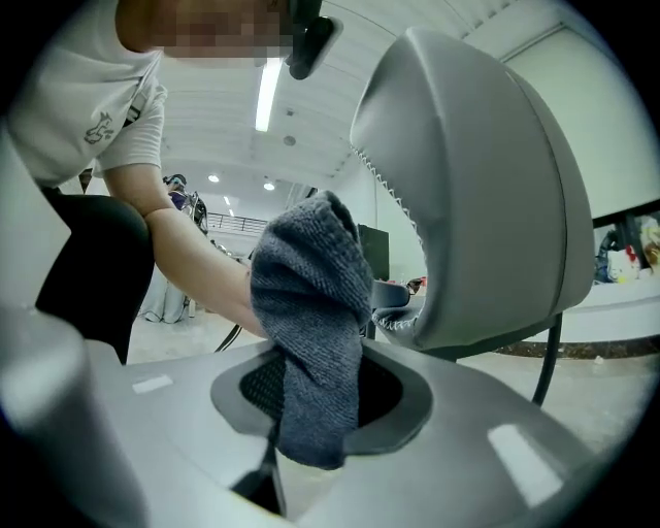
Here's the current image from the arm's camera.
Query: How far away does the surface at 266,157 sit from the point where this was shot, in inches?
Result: 109.0 in.
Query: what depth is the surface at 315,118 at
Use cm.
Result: 195.8 cm.
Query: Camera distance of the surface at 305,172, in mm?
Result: 3249 mm.
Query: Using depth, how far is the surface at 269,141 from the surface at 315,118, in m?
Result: 0.983 m.
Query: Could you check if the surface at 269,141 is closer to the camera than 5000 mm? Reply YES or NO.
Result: YES.
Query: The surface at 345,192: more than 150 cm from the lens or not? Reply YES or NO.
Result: YES.
